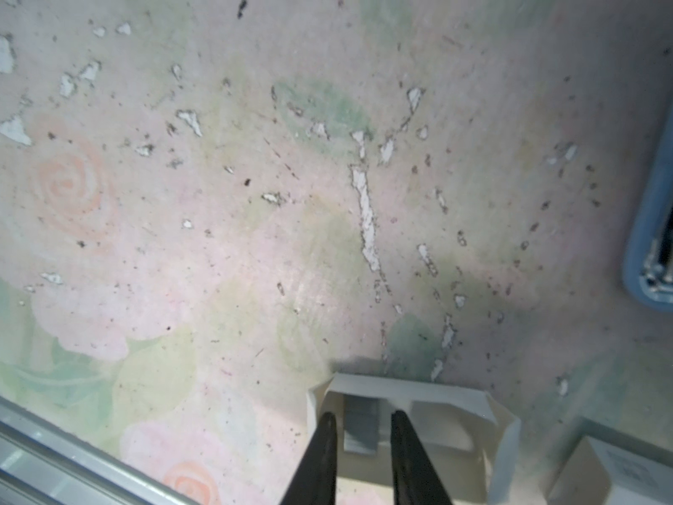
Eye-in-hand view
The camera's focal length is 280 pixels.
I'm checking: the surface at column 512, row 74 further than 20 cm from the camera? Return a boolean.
False
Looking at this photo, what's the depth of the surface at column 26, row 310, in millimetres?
Roughly 139 mm from the viewpoint.
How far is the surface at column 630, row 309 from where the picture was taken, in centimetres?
Close to 7.9 cm.
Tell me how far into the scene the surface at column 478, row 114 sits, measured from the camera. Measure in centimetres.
Roughly 8.2 cm.
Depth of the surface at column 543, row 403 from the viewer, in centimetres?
8.9 cm, roughly.
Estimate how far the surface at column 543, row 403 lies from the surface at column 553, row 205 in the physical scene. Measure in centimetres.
Around 6.2 cm.
